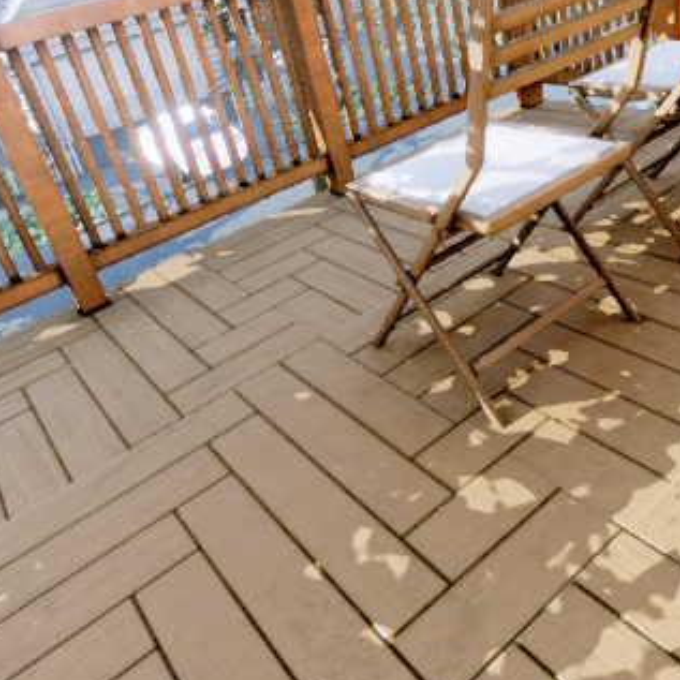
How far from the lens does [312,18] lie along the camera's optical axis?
8.24 feet

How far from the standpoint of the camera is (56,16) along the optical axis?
2.08 metres

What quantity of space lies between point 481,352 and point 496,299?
26 cm

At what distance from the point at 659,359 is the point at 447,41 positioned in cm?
197

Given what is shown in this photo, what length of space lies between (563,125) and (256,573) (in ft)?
8.11

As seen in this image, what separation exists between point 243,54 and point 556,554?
2.03 metres

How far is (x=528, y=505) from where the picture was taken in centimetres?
131

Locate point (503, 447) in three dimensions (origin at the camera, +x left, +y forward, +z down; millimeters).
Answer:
(-346, 1449, 218)

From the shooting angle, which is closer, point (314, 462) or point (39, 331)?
point (314, 462)

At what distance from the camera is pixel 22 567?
5.00 ft

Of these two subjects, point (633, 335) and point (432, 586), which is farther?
point (633, 335)

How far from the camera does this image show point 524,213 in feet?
4.19

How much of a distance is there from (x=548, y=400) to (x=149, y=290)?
1.55 meters

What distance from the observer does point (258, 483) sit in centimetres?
155

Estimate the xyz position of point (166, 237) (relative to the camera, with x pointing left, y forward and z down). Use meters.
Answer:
(0.62, 2.53, -0.39)

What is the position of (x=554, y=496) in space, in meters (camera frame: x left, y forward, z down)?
(-0.41, 1.31, 0.29)

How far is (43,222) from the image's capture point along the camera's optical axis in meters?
2.28

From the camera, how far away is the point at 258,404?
1789 millimetres

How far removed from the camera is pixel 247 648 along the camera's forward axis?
1.23 m

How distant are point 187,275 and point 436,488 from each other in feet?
4.83

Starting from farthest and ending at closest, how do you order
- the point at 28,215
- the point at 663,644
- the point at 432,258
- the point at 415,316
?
1. the point at 28,215
2. the point at 415,316
3. the point at 432,258
4. the point at 663,644

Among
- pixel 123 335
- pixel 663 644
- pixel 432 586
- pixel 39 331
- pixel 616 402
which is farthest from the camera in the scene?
pixel 39 331

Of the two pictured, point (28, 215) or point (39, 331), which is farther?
point (28, 215)
